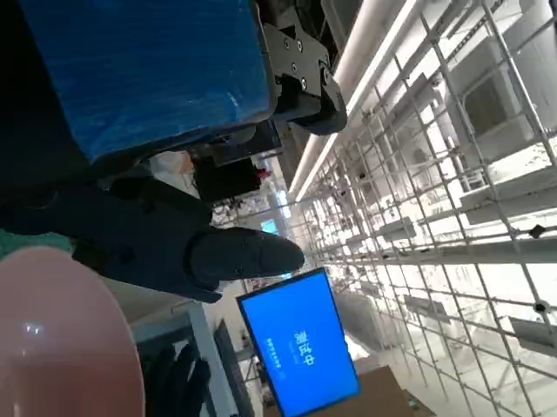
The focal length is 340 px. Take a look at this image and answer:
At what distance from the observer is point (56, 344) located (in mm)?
329

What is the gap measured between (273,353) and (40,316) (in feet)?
3.618

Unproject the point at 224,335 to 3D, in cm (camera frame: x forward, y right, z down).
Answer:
(128.7, -19.8, 47.3)

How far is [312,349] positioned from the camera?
1.329 meters

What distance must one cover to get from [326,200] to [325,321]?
200.51 inches

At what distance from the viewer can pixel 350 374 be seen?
135.0 cm

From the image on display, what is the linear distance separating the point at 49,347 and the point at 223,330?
1.035 meters

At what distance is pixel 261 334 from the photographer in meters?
1.304

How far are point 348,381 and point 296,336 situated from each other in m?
0.286

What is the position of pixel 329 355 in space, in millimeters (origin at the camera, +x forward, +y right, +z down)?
(1338, 205, 572)

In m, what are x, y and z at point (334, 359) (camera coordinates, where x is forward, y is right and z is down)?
(1.342, 0.226, 0.587)

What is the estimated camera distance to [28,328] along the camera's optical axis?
0.312 m

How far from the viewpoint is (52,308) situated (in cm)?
32.2

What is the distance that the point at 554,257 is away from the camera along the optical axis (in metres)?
2.402

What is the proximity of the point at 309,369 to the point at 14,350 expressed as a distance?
1187 millimetres

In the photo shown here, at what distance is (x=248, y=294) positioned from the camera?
4.317ft

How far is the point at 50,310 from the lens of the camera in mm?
322
